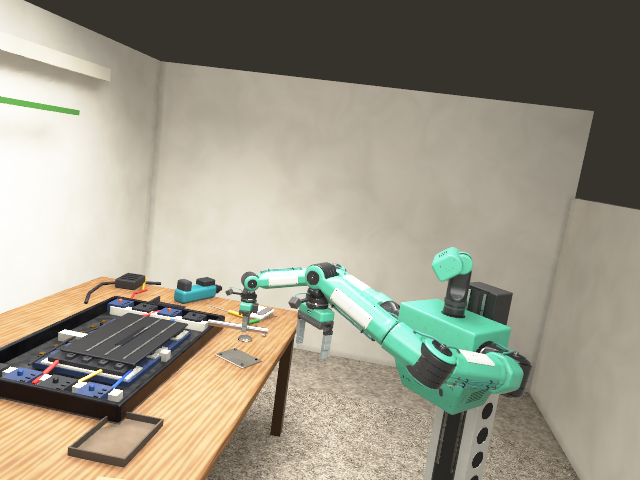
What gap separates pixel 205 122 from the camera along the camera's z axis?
4.137 metres

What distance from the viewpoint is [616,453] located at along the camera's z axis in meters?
2.559

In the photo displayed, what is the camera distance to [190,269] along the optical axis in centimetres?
434.8

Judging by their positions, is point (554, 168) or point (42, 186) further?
point (554, 168)

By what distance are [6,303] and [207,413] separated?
183.0 cm

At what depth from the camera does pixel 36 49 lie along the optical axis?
8.473ft

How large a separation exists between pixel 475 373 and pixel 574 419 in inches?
91.87

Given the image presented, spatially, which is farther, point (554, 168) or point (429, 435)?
point (554, 168)

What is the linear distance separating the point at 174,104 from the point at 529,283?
324.0cm

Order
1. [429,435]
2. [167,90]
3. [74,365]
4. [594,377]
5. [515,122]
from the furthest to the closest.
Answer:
[167,90], [515,122], [429,435], [594,377], [74,365]

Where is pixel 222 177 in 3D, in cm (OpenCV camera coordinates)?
(-82.2, -52.7, 418.3)

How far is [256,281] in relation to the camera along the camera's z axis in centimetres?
206.0

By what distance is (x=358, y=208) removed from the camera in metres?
4.042

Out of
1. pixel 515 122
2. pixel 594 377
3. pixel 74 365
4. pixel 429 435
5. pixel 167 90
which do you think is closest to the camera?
pixel 74 365

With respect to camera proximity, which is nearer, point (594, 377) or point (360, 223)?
point (594, 377)

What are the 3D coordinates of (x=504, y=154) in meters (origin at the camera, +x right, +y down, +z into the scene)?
(1.416, -0.656, 3.809)

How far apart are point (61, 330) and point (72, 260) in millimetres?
1387

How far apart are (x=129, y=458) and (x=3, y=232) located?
6.317ft

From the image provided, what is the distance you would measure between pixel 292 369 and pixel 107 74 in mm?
2474

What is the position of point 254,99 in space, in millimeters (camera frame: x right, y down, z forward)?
(-534, -1146, 4046)

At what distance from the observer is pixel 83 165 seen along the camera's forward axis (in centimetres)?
332.7

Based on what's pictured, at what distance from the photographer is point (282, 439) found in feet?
9.561

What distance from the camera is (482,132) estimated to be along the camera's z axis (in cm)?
381.0
